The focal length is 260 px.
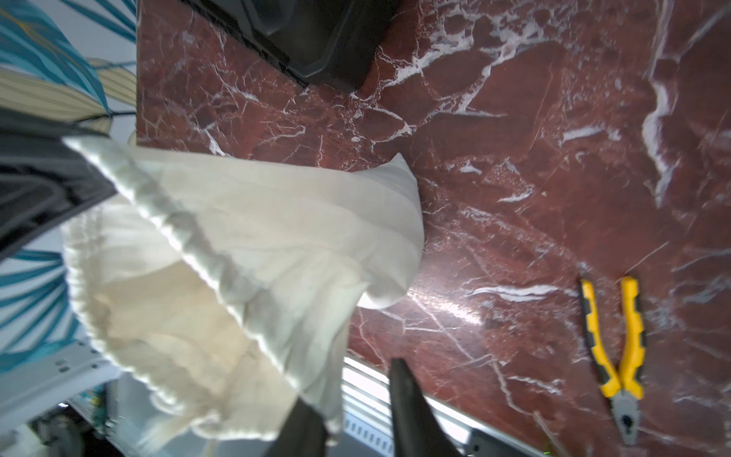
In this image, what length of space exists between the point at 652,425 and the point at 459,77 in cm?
43.0

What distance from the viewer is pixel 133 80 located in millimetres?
570

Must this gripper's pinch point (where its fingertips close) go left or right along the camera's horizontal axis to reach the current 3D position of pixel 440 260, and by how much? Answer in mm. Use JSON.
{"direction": "right", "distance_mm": 109}

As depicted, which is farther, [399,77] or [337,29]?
[399,77]

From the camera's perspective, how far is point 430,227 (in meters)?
0.347

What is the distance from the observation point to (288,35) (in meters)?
0.213

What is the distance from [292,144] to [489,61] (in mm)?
285

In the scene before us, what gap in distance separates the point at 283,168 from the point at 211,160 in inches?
1.32

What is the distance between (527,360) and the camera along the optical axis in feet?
1.070

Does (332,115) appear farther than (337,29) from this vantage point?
Yes

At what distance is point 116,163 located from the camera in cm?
7.2

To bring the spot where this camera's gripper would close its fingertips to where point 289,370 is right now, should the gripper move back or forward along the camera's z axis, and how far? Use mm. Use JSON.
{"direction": "back", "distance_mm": 24}

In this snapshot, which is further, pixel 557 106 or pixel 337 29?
pixel 557 106

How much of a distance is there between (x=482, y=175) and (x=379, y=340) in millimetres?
267

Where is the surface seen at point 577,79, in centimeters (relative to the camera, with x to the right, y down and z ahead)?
(23.1, -14.3, 27.1)

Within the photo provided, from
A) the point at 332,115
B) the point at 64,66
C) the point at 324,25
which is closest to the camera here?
the point at 324,25

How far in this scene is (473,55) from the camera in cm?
30.2

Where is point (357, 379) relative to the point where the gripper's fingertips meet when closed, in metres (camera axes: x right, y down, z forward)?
(-0.003, 0.185, 0.325)

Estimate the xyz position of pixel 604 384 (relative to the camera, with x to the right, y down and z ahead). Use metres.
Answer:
(0.275, 0.167, 0.286)

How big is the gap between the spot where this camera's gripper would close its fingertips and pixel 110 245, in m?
0.111

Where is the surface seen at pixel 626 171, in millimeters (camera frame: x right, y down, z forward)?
(279, -51, 267)

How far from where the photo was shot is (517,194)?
12.01 inches

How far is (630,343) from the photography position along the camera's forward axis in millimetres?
276

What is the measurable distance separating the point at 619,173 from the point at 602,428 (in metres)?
0.280

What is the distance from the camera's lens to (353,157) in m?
0.372

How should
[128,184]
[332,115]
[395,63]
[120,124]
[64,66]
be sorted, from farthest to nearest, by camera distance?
[120,124] > [64,66] > [332,115] > [395,63] > [128,184]

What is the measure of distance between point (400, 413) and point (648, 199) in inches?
13.89
